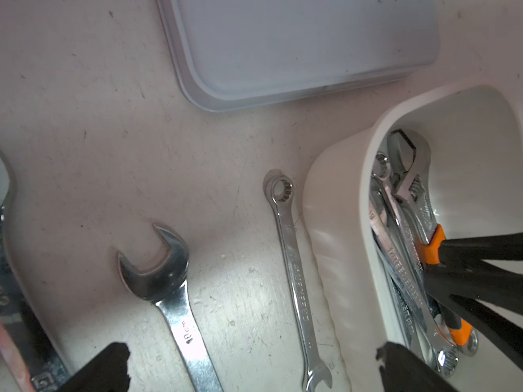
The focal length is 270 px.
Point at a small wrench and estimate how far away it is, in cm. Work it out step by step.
Location: (281, 201)
Opposite edges: (277, 175), (317, 384)
Apparent span = sqrt((317 - 277)^2 + (384 - 175)^2) = 213 px
Real span ≈ 14.0 cm
Distance = focal length * real span / apparent span = 270 * 14.0 / 213 = 17.7 cm
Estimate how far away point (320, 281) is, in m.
0.191
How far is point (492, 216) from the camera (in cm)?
22.1
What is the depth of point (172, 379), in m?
0.149
